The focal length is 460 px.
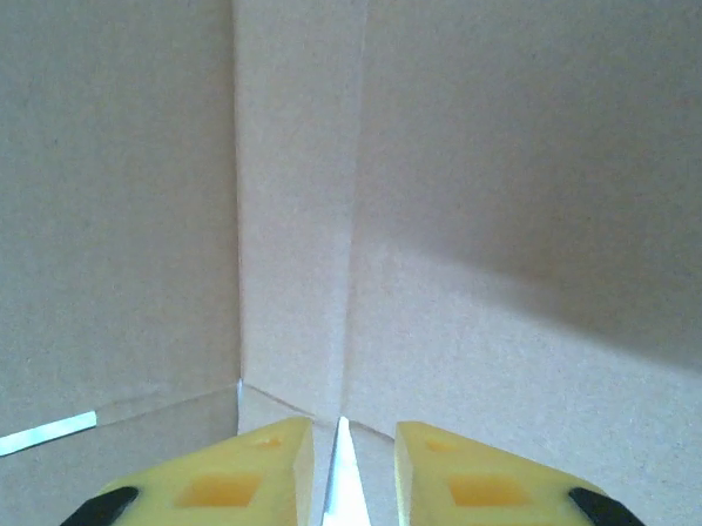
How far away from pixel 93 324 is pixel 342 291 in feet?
0.264

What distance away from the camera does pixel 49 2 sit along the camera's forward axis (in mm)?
121

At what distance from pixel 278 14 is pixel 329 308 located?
91 mm

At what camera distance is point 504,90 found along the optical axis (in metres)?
0.108

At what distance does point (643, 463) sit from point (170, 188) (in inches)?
6.16

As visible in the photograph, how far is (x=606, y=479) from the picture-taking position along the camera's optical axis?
118mm

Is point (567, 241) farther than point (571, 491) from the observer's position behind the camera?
Yes

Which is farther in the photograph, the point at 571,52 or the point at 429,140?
the point at 429,140

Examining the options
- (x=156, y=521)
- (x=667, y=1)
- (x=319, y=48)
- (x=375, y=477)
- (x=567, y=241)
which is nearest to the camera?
(x=156, y=521)

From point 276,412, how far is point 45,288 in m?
0.091

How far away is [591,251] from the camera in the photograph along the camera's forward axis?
107mm

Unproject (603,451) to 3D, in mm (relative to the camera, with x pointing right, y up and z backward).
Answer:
(65, -48, -117)

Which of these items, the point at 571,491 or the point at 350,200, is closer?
the point at 571,491

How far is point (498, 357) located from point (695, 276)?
0.049 meters

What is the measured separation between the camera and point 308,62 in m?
0.135

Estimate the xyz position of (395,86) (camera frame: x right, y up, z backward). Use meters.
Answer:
(0.012, 0.047, -0.123)

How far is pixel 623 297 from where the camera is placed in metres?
0.106

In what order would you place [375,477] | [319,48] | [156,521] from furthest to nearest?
[375,477]
[319,48]
[156,521]

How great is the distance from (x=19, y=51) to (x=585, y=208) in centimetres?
14.7

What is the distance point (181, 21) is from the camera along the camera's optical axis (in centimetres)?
14.2

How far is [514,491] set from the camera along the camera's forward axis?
6.8cm

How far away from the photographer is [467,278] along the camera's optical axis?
125mm

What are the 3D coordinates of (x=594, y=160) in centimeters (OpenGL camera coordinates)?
(5.4, 2.3, -10.2)
